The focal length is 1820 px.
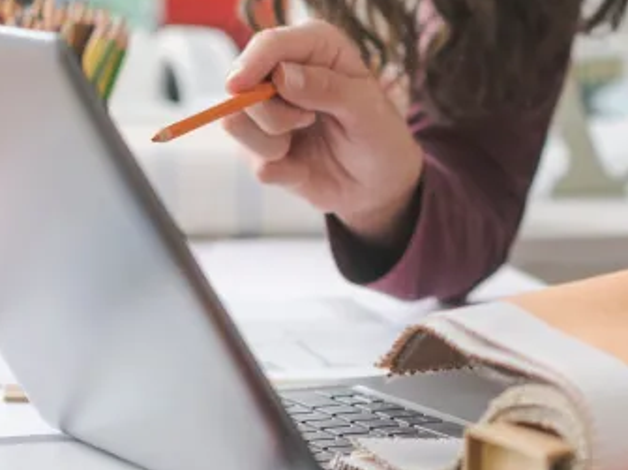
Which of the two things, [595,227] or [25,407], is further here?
[595,227]

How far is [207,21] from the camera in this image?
2.78m

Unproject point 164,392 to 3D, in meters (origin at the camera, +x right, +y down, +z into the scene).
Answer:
(-0.06, 0.06, 0.68)

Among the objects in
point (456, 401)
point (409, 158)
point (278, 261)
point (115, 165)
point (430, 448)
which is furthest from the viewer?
point (278, 261)

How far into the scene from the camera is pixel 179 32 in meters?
1.93

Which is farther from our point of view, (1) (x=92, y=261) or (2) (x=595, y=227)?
(2) (x=595, y=227)

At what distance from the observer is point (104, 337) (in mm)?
709

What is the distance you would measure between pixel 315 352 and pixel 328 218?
7.0 inches

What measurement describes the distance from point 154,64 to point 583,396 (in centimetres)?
134

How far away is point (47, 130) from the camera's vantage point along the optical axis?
0.62 metres

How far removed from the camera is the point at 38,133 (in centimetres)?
63

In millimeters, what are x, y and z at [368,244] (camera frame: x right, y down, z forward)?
(35, 6, 1176)

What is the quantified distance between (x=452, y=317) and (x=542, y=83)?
2.29ft

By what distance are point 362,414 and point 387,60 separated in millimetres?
543

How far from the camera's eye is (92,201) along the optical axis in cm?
63

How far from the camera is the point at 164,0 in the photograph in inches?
109

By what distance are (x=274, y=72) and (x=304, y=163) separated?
0.56ft

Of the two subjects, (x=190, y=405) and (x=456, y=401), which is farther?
(x=456, y=401)

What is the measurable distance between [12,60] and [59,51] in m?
0.04

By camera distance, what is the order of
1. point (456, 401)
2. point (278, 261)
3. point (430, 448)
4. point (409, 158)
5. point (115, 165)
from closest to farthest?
1. point (115, 165)
2. point (430, 448)
3. point (456, 401)
4. point (409, 158)
5. point (278, 261)

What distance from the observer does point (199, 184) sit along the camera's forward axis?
1.38 m

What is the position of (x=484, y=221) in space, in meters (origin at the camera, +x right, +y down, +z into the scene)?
(0.11, -0.01, 1.22)

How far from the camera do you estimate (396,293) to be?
3.83ft
